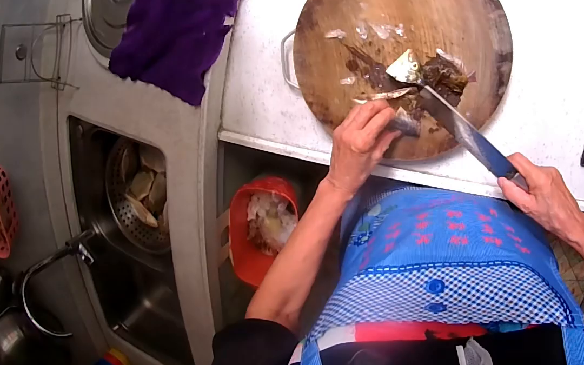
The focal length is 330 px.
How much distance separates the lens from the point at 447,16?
0.384m

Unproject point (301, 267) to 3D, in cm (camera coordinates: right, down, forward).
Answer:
(0.8, 10.7, 41.4)

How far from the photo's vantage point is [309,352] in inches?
9.45

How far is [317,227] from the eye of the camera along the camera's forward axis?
43.6 centimetres

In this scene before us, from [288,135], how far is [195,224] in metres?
0.255

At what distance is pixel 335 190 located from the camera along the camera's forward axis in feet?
1.436

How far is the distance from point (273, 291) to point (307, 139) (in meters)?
0.259

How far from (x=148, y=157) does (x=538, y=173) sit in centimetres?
85.5

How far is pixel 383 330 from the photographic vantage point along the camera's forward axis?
0.761ft

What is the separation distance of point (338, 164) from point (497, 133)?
10.27 inches

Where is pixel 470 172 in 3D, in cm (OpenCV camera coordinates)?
(28.4, -1.1, 47.9)

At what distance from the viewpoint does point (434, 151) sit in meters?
0.451

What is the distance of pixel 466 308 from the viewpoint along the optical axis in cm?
22.0

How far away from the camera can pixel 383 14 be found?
413 millimetres

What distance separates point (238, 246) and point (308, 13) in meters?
0.550

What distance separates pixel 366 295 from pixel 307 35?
0.372 metres

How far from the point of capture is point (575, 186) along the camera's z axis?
16.44 inches

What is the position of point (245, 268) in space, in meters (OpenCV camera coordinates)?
(-0.125, 0.217, 0.821)
